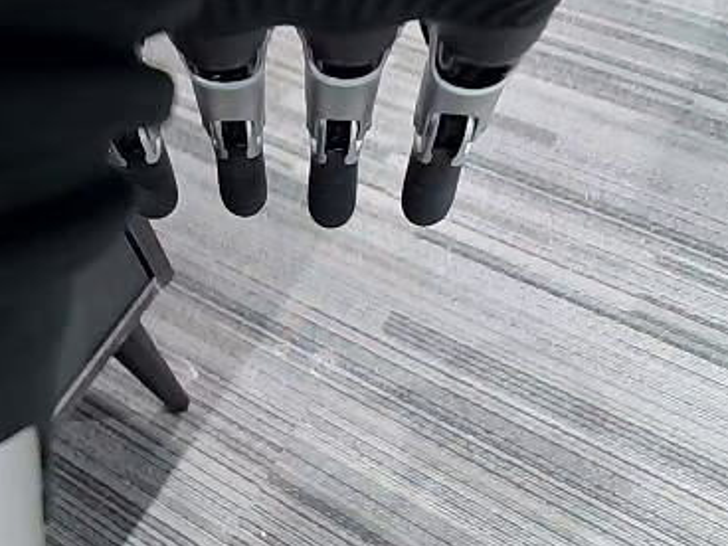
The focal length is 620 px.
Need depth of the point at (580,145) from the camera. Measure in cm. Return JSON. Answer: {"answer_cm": 82.4}
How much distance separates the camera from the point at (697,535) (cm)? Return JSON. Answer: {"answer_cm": 57.8}
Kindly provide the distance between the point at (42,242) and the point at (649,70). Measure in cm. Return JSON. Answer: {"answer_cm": 94.8}
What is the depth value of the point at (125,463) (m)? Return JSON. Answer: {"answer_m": 0.597}
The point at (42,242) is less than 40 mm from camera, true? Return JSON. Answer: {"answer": false}
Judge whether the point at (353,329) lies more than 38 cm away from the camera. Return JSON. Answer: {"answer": true}
